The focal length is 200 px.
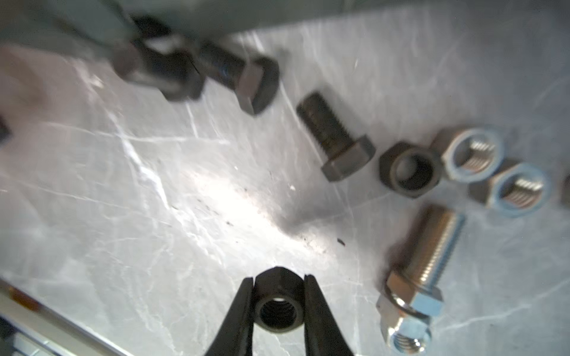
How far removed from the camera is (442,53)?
0.309ft

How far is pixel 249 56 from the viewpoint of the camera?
107mm

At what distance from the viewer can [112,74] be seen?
0.122 metres

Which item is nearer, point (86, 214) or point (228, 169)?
point (228, 169)

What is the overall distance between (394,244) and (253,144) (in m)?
0.100

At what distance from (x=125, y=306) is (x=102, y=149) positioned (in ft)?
0.402

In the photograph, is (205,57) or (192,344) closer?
(205,57)

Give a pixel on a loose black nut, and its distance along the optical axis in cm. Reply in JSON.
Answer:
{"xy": [408, 168], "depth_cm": 10.7}

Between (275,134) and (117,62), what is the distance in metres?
0.073

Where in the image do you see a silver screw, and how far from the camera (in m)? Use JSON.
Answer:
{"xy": [432, 246], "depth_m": 0.102}

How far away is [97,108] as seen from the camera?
5.05 inches

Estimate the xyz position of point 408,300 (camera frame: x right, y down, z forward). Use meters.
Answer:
(0.065, 0.060, 0.100)

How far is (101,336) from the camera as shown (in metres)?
0.177

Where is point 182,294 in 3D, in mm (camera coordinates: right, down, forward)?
(-74, 87, 152)

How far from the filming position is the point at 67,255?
0.530ft

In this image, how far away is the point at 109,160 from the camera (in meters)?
0.136

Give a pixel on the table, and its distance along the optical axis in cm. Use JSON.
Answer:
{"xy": [154, 184], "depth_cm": 13.4}

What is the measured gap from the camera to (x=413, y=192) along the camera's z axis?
3.80 inches

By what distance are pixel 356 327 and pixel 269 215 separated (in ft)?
0.308

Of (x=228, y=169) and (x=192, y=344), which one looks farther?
(x=192, y=344)
